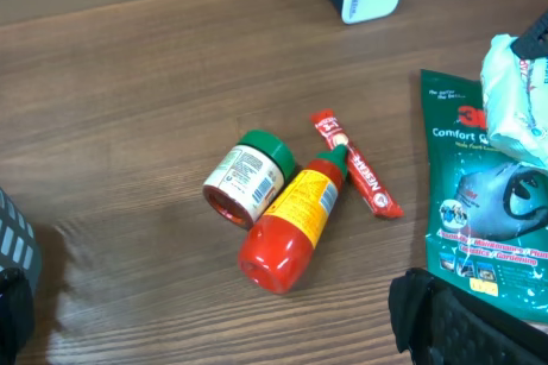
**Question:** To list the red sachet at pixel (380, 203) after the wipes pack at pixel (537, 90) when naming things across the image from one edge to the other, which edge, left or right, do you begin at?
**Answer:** right

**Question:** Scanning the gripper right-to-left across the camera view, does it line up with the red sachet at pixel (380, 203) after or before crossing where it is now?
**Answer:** before

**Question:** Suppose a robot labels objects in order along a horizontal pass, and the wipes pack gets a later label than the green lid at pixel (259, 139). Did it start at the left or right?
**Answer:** left

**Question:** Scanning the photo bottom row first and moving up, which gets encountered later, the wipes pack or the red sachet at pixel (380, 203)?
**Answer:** the wipes pack

